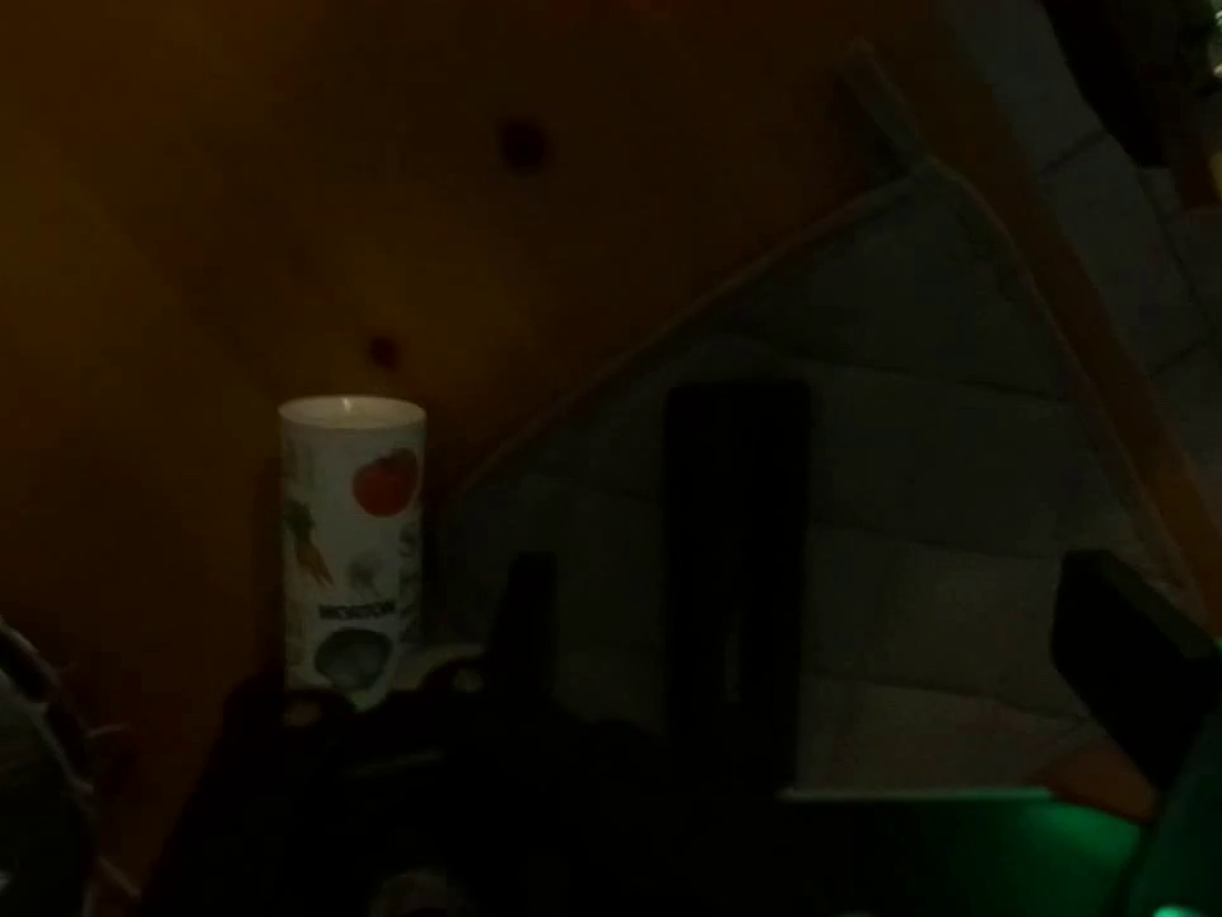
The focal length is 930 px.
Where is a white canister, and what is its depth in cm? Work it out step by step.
Position in the image: (350, 434)
Edge pixels: (283, 552), (420, 552)
Size in pixels = 420 - 283 = 137 px
Actual size ≈ 3.8 cm
Depth = focal length * actual size / size in pixels = 930 * 3.8 / 137 = 25.8 cm
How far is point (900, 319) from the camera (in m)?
0.286
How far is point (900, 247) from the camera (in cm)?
28.1
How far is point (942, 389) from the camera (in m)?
0.292
